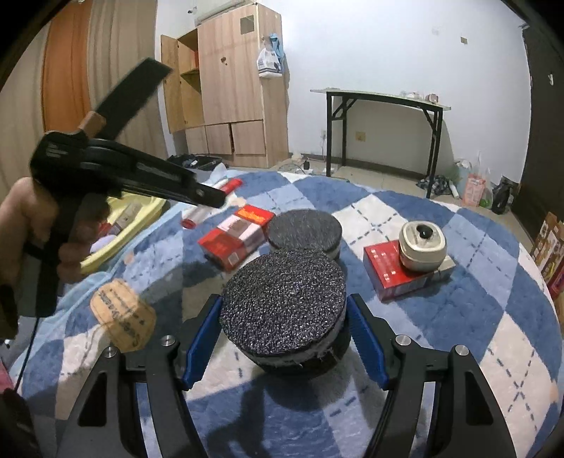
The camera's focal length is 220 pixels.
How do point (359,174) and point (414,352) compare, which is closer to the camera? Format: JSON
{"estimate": "point (414,352)"}
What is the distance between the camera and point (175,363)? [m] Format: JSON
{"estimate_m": 0.06}
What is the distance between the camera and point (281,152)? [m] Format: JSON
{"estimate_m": 2.09}
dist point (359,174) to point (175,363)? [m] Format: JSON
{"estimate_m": 1.87}
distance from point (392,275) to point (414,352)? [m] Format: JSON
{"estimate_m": 0.14}
